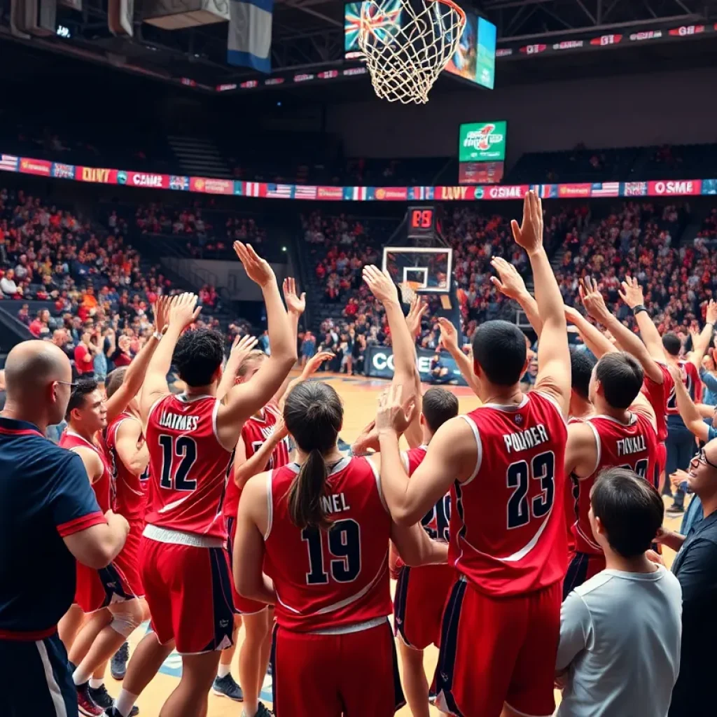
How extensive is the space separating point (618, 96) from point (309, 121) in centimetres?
1215

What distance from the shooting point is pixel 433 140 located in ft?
98.7

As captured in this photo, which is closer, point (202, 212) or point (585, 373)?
point (585, 373)

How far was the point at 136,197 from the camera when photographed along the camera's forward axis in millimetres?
29469

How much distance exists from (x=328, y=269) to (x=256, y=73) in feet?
23.7

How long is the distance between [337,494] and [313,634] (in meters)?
0.47

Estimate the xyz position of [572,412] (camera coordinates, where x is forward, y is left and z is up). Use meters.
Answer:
(4.14, -1.13, -0.28)

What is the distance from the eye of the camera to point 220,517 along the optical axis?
3.55 metres

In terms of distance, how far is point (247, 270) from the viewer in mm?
3578

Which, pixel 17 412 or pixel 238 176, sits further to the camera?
pixel 238 176

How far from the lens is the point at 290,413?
8.79 ft

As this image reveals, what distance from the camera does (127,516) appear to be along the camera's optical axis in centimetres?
435

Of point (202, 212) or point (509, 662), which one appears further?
point (202, 212)

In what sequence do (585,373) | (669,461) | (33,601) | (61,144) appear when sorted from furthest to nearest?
(61,144) > (669,461) > (585,373) > (33,601)

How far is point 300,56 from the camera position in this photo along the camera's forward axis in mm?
27594

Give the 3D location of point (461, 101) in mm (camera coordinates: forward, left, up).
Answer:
(29047, -3822, 9524)

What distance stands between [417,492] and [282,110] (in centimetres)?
3144

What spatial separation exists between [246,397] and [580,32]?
20.8 meters

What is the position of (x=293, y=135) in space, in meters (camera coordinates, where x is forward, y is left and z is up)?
(32.00, 2.64, 9.09)

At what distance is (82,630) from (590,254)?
76.0ft

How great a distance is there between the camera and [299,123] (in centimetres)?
3203

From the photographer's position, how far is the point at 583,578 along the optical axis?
3.62 meters

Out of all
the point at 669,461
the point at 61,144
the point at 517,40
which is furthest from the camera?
the point at 61,144
